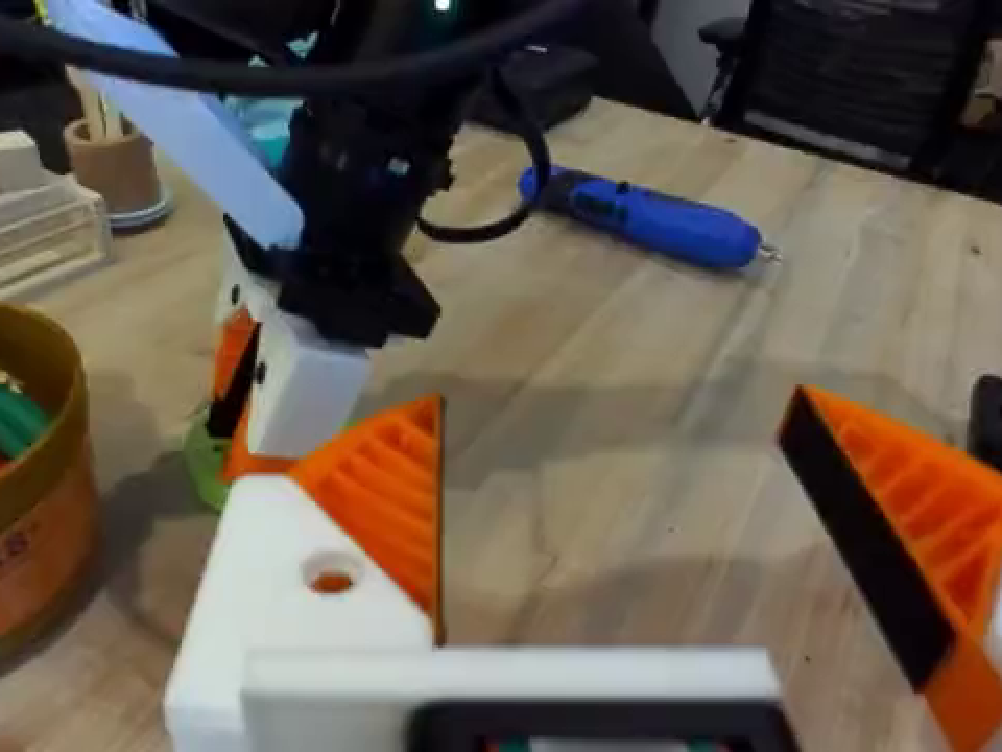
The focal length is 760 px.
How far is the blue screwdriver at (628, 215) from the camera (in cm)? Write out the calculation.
Physical size ≈ 20.2 cm
Opposite edges: (545, 193), (775, 254)
Apparent size = √((775 - 545)² + (254 - 193)²) = 238 px
Distance from the camera = focal length · physical size / apparent size = 760 · 20.2 / 238 = 64.5 cm
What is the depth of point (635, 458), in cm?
42.7
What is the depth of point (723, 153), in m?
0.837
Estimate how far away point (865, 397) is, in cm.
49.4
